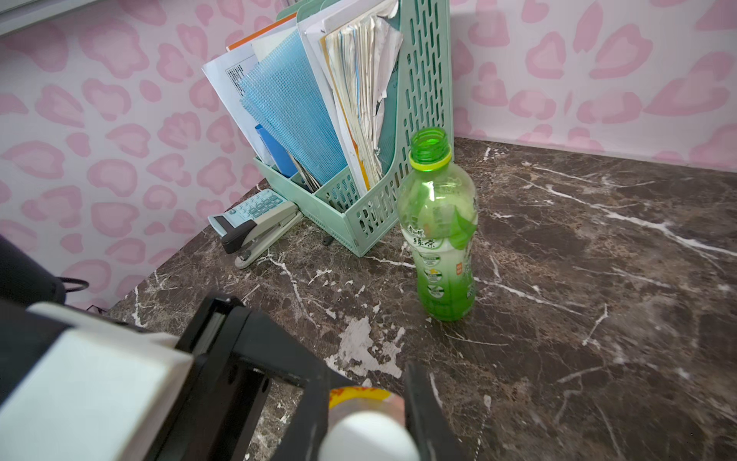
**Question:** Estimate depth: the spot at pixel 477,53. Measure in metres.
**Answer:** 0.467 metres

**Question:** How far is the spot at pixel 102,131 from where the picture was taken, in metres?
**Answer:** 0.477 metres

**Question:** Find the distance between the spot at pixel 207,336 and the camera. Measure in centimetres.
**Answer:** 12.3 centimetres

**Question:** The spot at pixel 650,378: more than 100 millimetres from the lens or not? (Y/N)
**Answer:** Y

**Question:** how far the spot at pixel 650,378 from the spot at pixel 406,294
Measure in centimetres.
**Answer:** 24.2 centimetres

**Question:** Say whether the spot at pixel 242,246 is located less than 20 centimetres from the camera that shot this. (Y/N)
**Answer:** N

